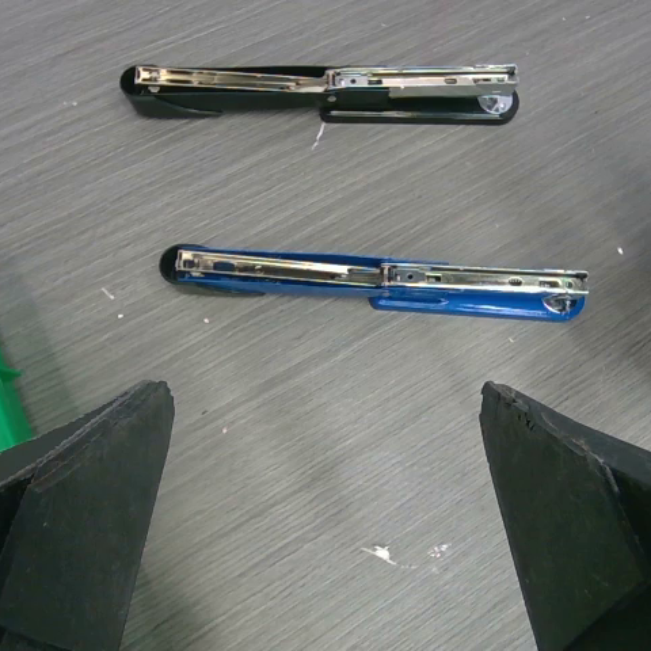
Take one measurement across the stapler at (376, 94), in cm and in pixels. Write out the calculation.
True span ≈ 28.5 cm
Endpoints: (126, 94), (517, 94)
Apparent span = 517 - 126 = 391 px
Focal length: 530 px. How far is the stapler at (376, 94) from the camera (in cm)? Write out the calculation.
Depth = focal length * true span / apparent span = 530 * 28.5 / 391 = 38.6 cm
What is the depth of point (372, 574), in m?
0.328
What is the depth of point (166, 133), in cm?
37.8
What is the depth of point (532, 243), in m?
0.389
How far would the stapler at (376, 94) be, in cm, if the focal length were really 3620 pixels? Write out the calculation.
Depth = focal length * true span / apparent span = 3620 * 28.5 / 391 = 263.9 cm
